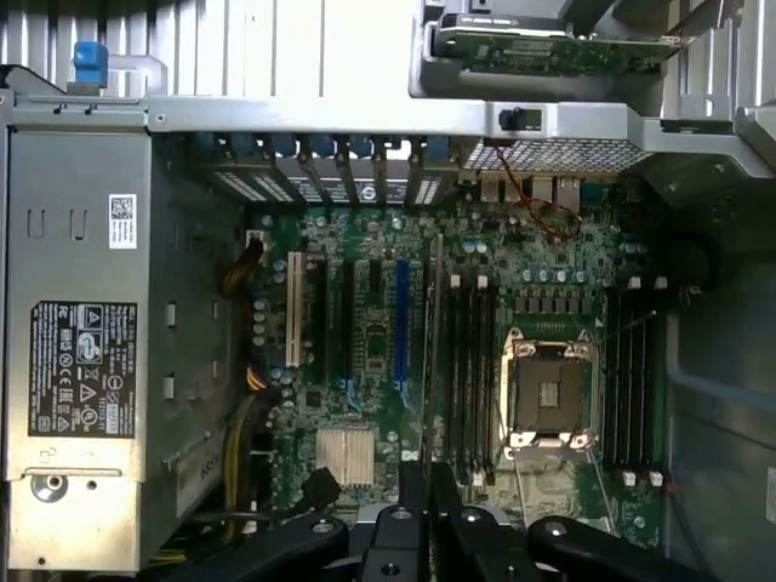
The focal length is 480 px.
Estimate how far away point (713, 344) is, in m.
0.321
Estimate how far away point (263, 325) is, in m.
0.369
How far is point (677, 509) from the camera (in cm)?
35.4
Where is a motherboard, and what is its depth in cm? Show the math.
Location: (467, 338)
Edges: (262, 356), (650, 361)
Span in pixels = √((650 − 262)² + (361 − 356)²) = 388 px
True span ≈ 30.2 cm
Depth = focal length × true span ÷ span in pixels = 480 × 30.2 ÷ 388 = 37.4 cm
